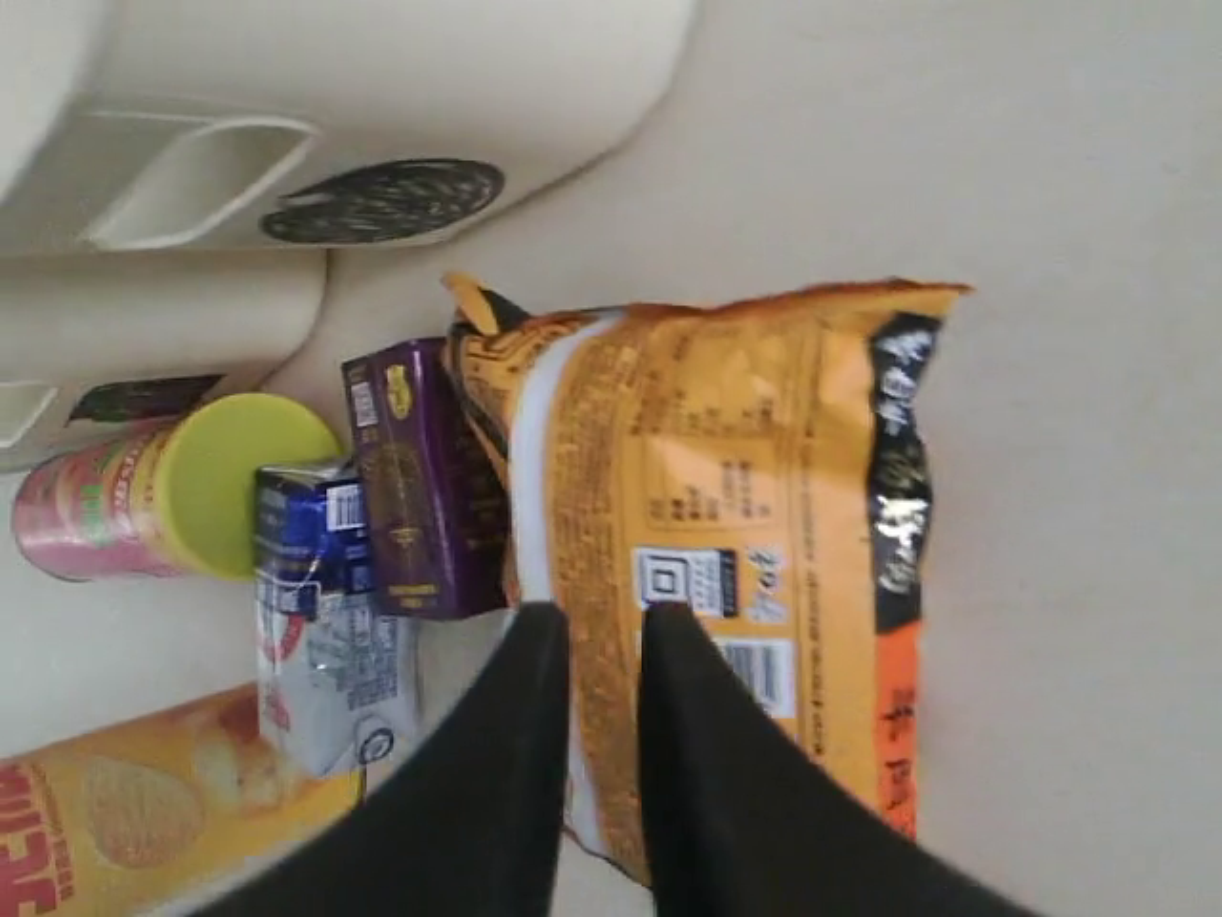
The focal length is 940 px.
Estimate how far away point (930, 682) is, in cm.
20.7
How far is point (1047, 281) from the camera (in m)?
0.185
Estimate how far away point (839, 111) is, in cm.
21.5
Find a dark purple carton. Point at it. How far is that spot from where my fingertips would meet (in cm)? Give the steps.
Where the fingertips would meet: at (603, 667), depth ~ 12.0 cm
Dark purple carton: at (434, 495), depth ~ 28.5 cm
Ahead = object depth - fingertip depth = 28.5 - 12.0 = 16.5 cm
Right of the fingertips ~ -5.2 cm
Down from the fingertips ~ -0.8 cm
Distance = sqrt(ahead**2 + right**2 + down**2) = sqrt(16.5**2 + (-5.2)**2 + (-0.8)**2) = 17.3 cm
